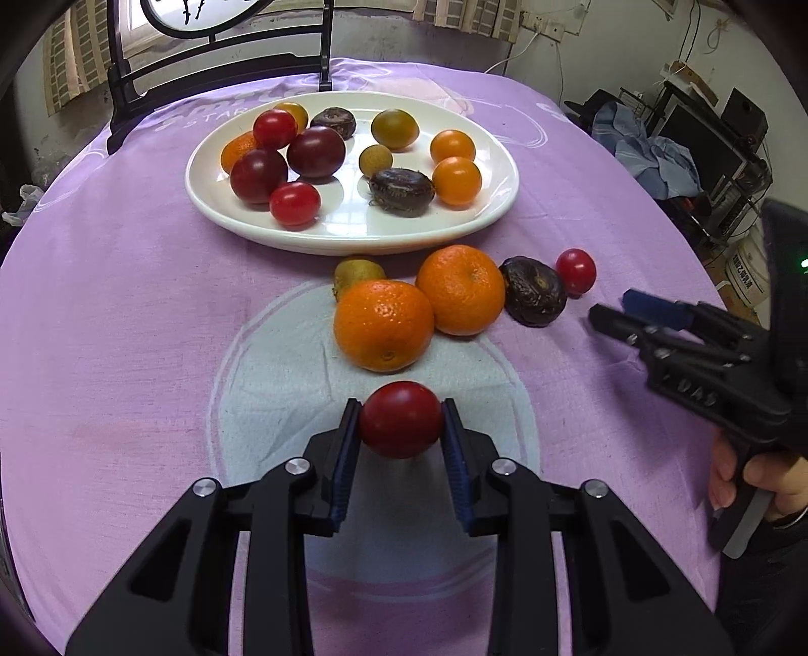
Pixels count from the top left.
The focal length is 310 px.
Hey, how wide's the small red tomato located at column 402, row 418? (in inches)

Close to 1.2 inches.

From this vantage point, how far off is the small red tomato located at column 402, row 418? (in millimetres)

Close to 100 millimetres.

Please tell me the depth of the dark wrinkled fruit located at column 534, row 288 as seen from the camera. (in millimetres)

Depth: 160 millimetres.

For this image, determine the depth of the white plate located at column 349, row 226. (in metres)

I'd estimate 0.184 metres.

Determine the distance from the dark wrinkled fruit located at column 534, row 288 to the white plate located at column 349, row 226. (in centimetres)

About 11.6 centimetres, straight-line.

